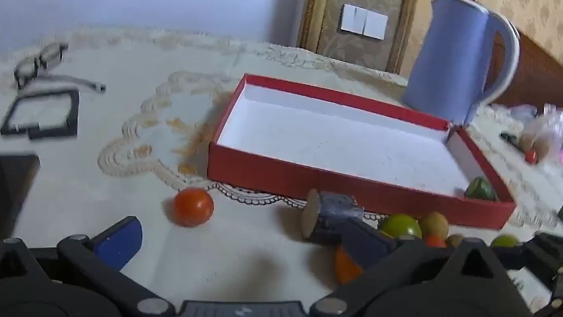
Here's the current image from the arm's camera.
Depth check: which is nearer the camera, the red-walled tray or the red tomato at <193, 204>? red tomato
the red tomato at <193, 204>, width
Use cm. 2.6
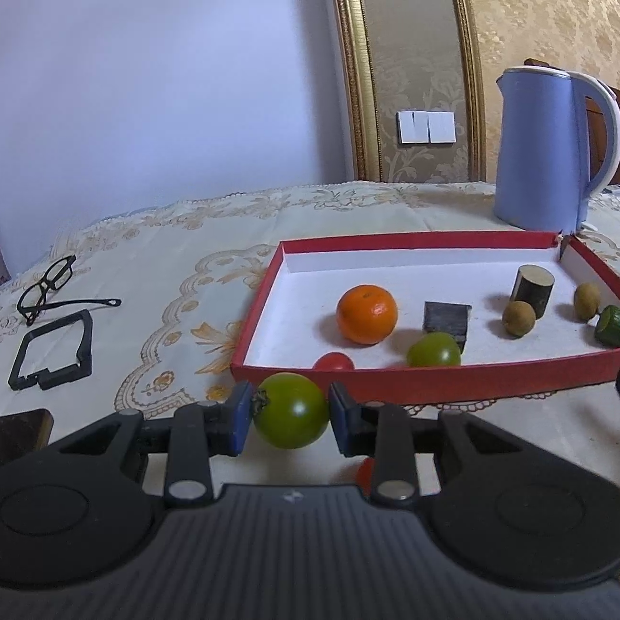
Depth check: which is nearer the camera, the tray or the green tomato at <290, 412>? green tomato
